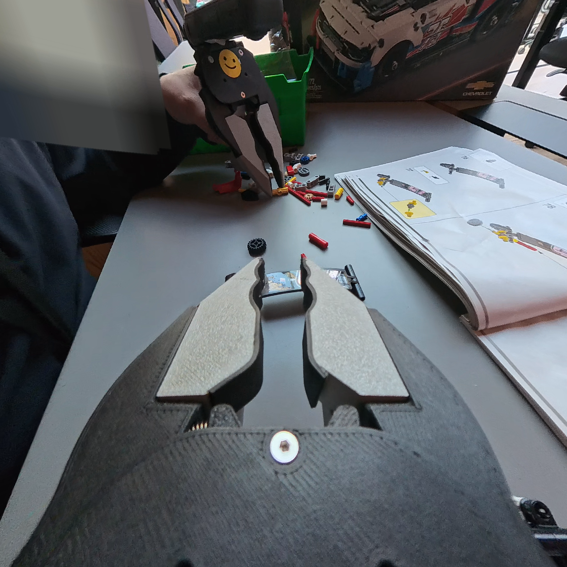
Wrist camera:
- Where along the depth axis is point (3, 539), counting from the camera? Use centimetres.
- about 13.6 cm
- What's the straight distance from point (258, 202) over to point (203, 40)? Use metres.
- about 0.166 m
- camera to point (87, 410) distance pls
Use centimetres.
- about 17.7 cm
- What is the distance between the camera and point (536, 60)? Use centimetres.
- about 158.4 cm
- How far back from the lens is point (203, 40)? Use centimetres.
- about 24.1 cm
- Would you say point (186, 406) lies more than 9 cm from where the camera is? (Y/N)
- N
